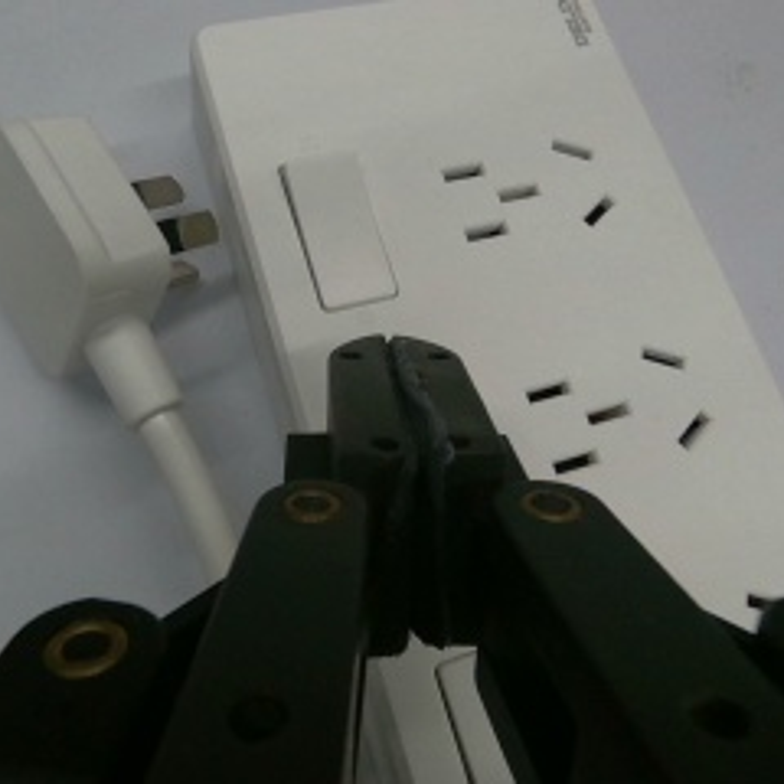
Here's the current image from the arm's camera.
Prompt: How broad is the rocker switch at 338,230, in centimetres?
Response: 1.3 centimetres.

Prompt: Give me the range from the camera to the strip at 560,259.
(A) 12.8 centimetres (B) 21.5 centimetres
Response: A

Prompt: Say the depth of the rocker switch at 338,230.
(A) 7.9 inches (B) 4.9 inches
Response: B

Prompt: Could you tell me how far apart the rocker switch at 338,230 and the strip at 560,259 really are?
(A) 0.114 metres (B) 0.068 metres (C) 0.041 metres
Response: C

